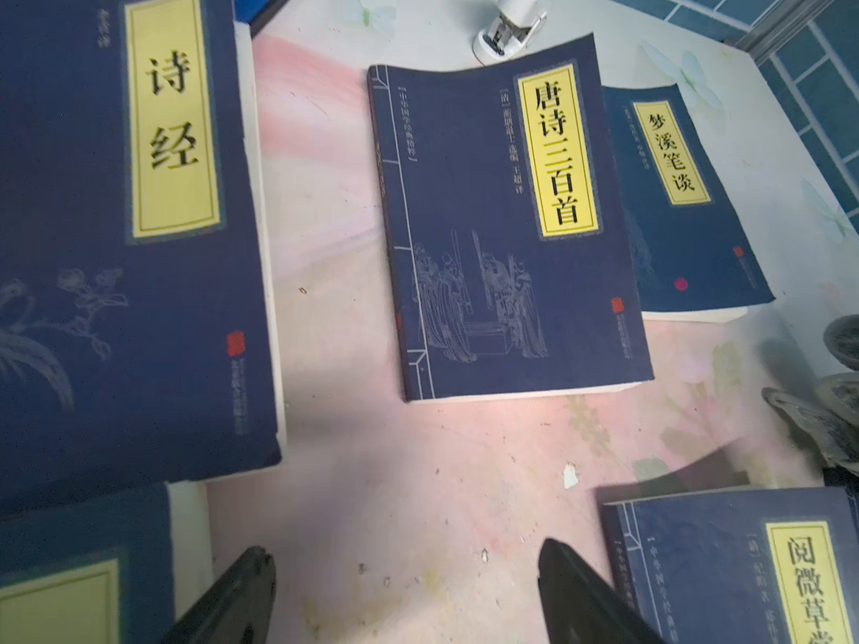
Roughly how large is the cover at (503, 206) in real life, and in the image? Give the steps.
Actual span ≈ 17.5 cm
Edge pixels: (484, 68), (530, 394)
Span in the image = √((530 - 484)² + (394 - 68)²) = 329 px
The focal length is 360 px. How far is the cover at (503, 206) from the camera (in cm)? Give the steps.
Distance = focal length · actual span / span in the image = 360 · 17.5 / 329 = 19.1 cm
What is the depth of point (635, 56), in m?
0.344
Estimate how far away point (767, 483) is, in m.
0.224
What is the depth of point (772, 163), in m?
0.385
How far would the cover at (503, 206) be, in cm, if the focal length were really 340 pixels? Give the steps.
Distance = focal length · actual span / span in the image = 340 · 17.5 / 329 = 18.1 cm
